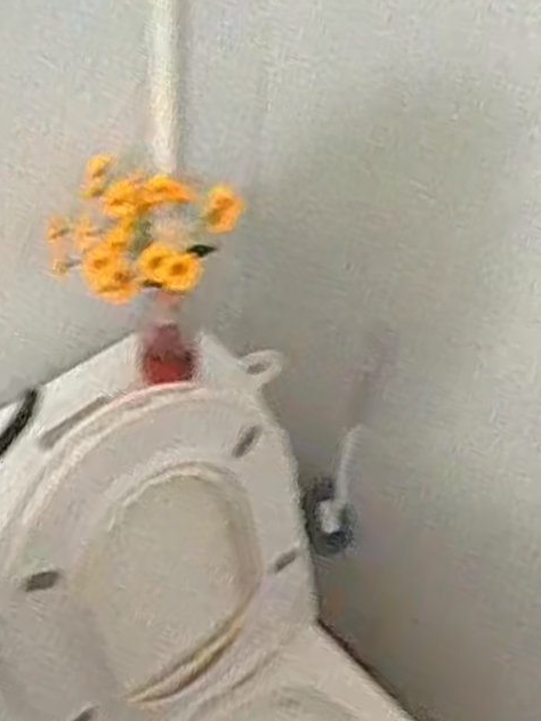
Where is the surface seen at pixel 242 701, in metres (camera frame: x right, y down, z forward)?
(-0.035, 0.427, 1.130)

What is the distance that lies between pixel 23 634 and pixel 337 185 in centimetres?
65.2

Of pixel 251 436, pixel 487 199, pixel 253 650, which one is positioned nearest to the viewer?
pixel 251 436

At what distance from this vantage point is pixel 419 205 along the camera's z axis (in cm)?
118.8

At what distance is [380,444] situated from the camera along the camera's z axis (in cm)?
132.9

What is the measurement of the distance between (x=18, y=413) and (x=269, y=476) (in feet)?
0.872

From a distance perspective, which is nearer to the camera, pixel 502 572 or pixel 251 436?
pixel 251 436

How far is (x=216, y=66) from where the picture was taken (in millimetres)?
1029

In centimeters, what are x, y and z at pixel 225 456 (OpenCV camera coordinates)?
(-4.5, 9.7, 90.9)

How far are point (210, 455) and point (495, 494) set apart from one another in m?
0.627

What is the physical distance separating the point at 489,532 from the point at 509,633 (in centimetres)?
16.4

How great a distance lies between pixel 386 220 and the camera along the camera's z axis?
1194 millimetres

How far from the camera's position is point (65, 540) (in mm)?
819

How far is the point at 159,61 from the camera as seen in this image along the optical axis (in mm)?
857

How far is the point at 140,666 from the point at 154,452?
25.2 cm

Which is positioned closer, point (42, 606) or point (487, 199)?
point (42, 606)

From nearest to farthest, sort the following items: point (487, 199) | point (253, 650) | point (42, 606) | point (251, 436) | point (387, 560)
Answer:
point (42, 606), point (251, 436), point (253, 650), point (487, 199), point (387, 560)

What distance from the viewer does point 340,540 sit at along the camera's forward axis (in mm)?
1292

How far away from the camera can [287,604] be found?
1.068 metres

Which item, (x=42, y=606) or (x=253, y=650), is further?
(x=253, y=650)

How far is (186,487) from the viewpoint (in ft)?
2.940

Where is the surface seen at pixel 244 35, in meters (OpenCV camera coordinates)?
(-0.029, -0.354, 1.017)

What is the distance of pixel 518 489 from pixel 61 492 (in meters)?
0.802
